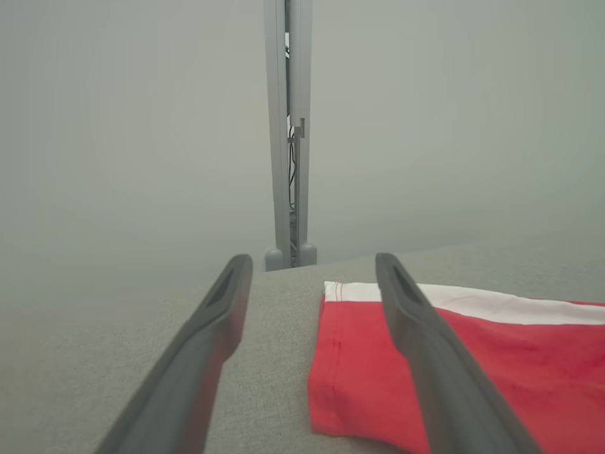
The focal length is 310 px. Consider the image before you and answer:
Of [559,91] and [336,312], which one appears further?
[559,91]

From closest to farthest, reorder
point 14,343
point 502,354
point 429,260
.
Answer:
point 502,354
point 14,343
point 429,260

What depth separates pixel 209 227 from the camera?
59.8cm

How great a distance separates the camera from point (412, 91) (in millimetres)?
565

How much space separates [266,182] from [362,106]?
0.733 ft

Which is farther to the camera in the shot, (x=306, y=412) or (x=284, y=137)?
(x=284, y=137)

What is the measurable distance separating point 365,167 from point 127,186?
42.9 centimetres

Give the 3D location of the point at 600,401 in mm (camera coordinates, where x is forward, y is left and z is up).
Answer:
(182, -187, -111)

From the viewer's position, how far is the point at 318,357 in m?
0.233

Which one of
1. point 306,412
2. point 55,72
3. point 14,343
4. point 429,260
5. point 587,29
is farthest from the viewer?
point 587,29

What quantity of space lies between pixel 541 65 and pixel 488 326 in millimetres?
621

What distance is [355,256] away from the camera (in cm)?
72.1

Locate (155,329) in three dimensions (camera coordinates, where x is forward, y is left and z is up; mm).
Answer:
(288, 132, -92)

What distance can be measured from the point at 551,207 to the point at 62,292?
3.657ft

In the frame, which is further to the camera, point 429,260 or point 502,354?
point 429,260

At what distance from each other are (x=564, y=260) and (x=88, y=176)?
704 mm

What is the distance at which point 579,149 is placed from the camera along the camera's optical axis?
0.697 metres

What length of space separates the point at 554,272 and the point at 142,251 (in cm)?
64.1

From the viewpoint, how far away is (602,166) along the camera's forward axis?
2.407ft

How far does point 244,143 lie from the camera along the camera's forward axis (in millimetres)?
540

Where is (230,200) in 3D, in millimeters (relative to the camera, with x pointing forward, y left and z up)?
(583, 132, 49)

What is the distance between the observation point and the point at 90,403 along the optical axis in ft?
0.717

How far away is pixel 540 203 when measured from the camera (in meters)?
0.754
